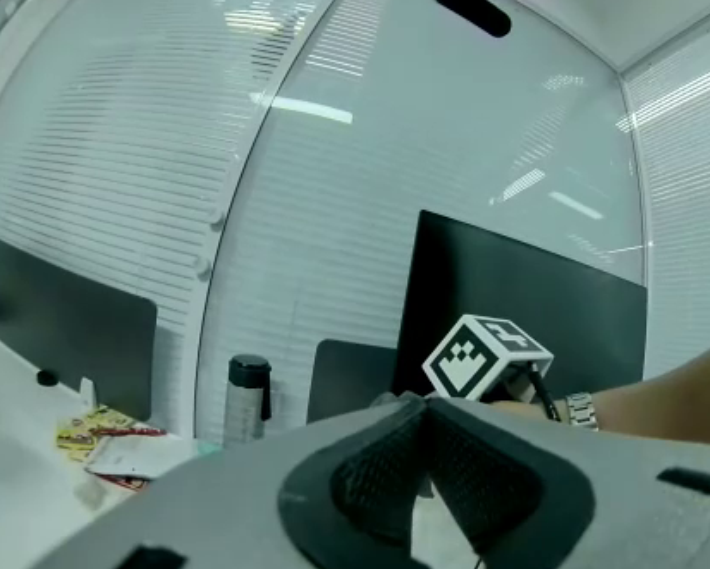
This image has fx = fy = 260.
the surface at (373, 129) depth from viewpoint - 533 mm.
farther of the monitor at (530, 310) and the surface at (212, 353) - The surface at (212, 353).
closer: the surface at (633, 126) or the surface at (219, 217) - The surface at (219, 217).
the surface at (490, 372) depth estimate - 170 mm.
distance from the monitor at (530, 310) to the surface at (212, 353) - 571 mm.
